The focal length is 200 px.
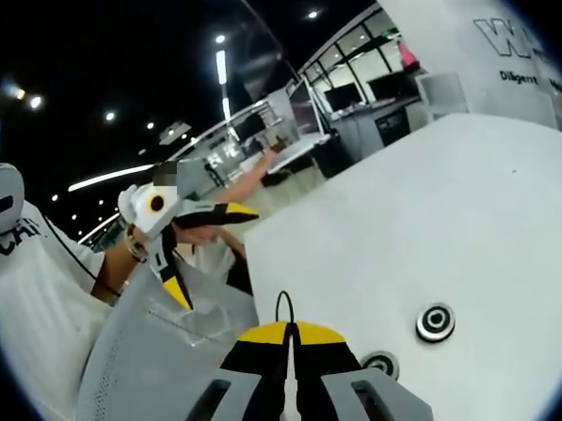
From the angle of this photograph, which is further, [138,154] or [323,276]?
[138,154]

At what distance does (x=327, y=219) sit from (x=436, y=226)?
0.235m

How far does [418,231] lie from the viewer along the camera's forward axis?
25.7 cm

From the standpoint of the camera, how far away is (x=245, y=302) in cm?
33.0

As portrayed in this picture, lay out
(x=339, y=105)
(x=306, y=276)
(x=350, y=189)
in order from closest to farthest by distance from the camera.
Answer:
(x=306, y=276), (x=350, y=189), (x=339, y=105)

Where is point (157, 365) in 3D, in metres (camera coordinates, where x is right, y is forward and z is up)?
(-0.176, 0.171, -0.207)

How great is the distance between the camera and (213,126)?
489.6 centimetres

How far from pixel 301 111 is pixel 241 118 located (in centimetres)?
475.6

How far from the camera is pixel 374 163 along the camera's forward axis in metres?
0.563

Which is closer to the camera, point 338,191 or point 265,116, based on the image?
point 338,191

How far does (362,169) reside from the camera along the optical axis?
0.568 metres

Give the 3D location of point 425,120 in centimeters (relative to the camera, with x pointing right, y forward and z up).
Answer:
(143.5, 148.0, 95.3)

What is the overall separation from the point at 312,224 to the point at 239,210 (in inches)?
8.46

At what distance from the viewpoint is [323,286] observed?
0.900ft

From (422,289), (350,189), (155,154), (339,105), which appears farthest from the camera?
(155,154)

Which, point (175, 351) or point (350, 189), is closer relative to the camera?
point (175, 351)

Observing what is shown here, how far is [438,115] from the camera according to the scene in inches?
46.04

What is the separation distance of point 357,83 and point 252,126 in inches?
89.72

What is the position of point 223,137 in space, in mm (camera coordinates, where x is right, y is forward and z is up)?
(-1551, 4959, 1973)

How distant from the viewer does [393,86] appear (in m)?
2.329

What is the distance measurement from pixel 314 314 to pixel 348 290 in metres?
0.056

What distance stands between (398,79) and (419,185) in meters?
3.051

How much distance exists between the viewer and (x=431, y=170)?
0.370m
